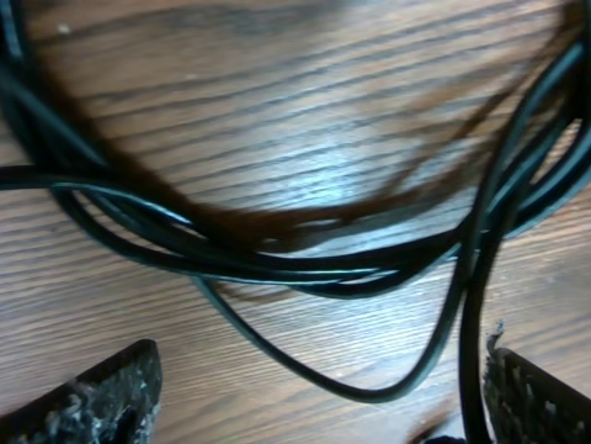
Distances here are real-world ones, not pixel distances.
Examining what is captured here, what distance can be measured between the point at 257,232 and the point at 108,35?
64 mm

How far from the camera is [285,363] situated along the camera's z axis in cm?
17.2

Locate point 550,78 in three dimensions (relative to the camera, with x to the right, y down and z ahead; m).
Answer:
(0.065, -0.036, 0.096)

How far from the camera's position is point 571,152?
103 mm

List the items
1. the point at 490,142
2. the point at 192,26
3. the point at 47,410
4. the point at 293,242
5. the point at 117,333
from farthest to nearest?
1. the point at 117,333
2. the point at 293,242
3. the point at 490,142
4. the point at 192,26
5. the point at 47,410

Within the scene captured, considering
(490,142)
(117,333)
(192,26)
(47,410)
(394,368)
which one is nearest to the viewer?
(47,410)

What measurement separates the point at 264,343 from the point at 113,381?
0.291 feet

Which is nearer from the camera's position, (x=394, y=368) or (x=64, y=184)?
(x=64, y=184)

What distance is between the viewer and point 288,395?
19.6cm

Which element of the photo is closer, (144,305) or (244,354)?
(144,305)

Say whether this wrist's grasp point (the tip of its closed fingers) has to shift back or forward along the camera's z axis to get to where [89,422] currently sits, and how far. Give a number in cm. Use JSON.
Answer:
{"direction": "back", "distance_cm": 2.4}

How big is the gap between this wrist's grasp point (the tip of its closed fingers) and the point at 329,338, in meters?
0.07

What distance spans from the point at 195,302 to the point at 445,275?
0.301ft

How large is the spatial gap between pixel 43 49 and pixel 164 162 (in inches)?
1.34

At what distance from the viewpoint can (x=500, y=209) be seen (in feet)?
0.36

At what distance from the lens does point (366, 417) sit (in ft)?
0.72

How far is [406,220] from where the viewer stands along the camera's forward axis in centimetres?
12.6

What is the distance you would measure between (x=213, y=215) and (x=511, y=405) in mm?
90

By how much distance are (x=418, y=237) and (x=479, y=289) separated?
0.091ft

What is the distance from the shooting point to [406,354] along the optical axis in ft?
0.59

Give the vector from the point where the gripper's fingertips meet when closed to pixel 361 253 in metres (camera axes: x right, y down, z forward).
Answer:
(0.015, -0.023, 0.037)

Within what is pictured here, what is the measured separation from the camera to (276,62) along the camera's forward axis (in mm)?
92

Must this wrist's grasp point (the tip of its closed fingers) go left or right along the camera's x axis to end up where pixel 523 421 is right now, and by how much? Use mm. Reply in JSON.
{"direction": "right", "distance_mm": 38}

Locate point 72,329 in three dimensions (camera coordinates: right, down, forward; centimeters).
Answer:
(-8.1, 3.9, 15.2)

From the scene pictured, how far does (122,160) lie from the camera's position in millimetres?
107

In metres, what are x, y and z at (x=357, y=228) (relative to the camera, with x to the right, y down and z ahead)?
(0.020, 0.002, 0.128)

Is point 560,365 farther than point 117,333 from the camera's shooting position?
Yes
